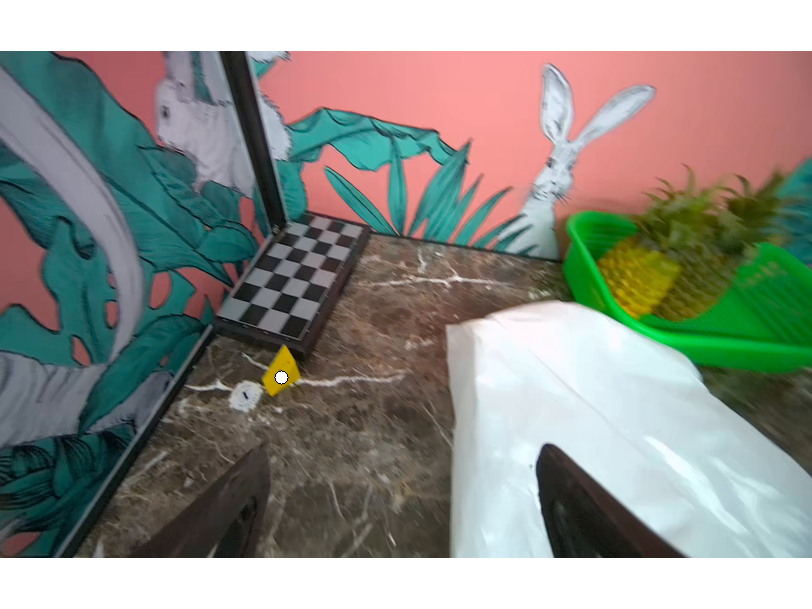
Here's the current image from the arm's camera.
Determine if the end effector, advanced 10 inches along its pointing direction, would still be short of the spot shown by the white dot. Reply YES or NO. NO
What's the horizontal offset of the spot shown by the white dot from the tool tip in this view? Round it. Approximately 6 inches to the left.
